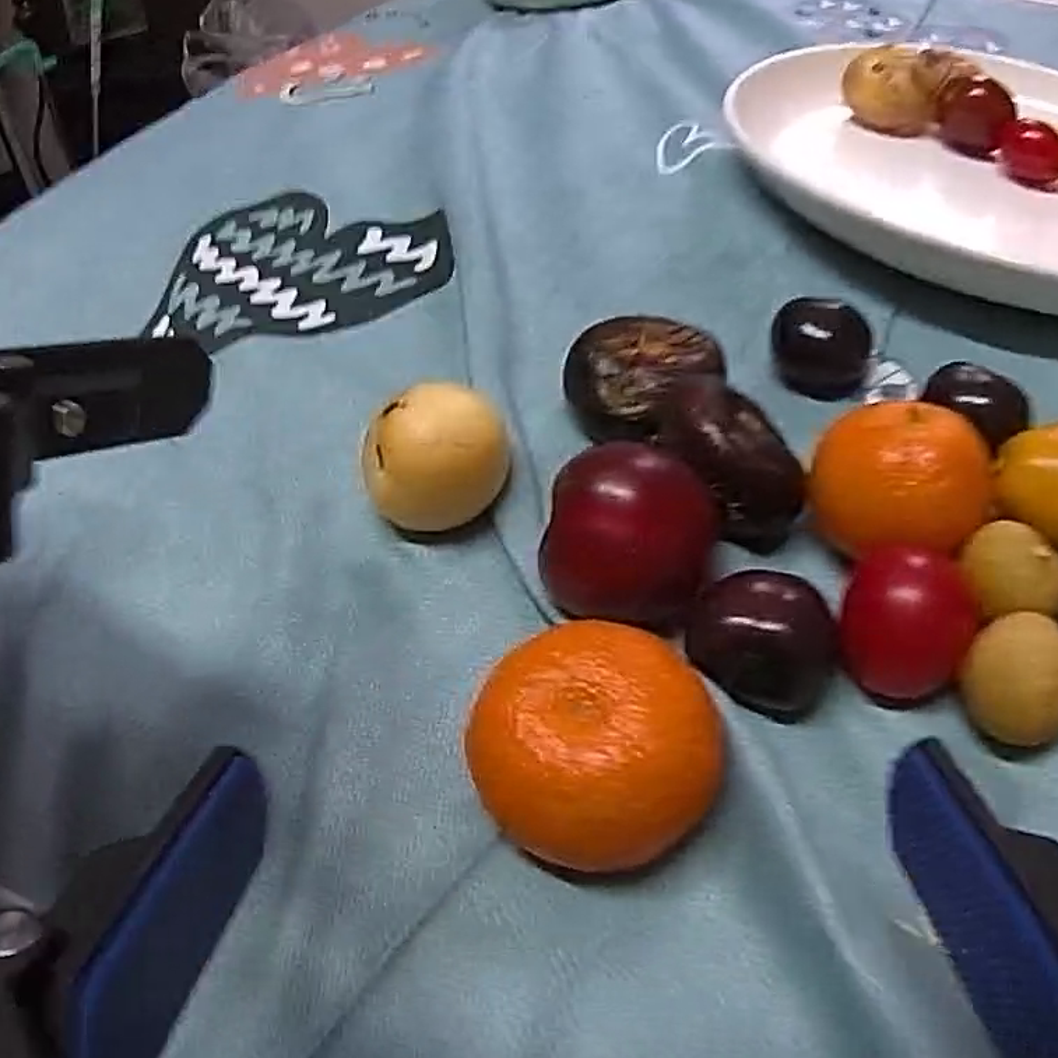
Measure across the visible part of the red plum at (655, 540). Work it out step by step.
Actual size ≈ 3.6 cm
Opposite edges: (549, 518), (713, 552)
Size in the image = √((713 - 549)² + (552 - 518)²) = 167 px
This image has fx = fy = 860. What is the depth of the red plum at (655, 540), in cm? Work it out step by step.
Distance from the camera = focal length · actual size / size in the image = 860 · 3.6 / 167 = 18.5 cm
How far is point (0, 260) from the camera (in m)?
0.390
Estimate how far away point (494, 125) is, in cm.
41.5
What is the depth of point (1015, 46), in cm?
48.9
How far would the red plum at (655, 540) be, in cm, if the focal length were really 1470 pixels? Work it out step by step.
Distance from the camera = focal length · actual size / size in the image = 1470 · 3.6 / 167 = 31.7 cm
